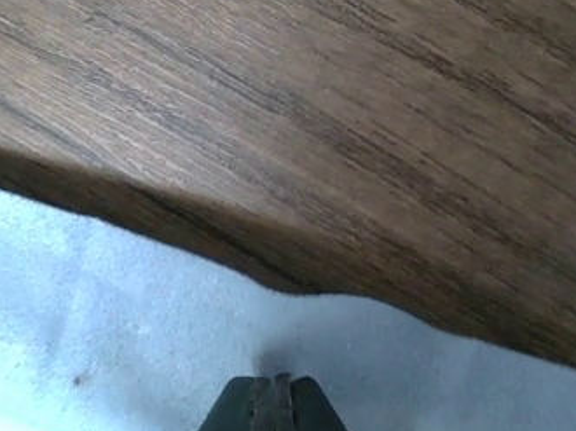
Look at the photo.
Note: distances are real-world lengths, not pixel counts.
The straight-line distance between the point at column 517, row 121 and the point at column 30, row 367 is 0.077 metres.
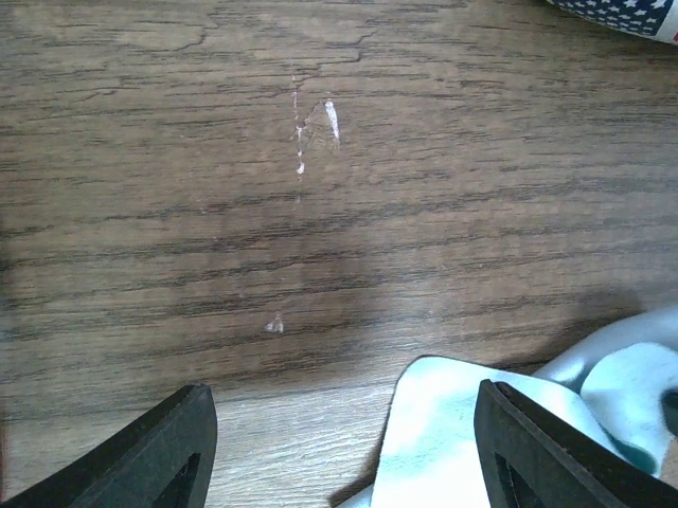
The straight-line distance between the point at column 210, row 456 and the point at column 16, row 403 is 0.063 metres.
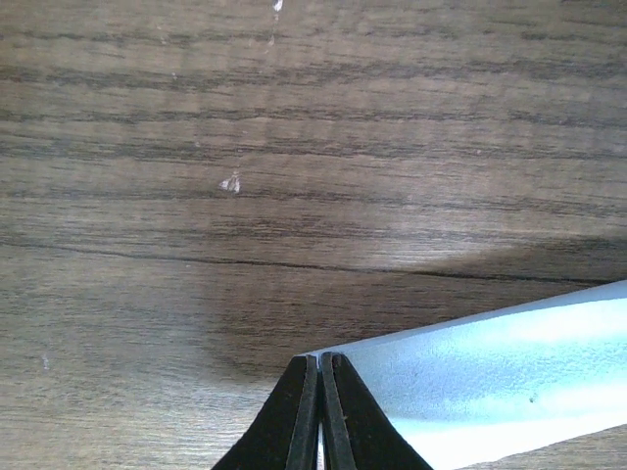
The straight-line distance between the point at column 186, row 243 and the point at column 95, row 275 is 0.027 metres.
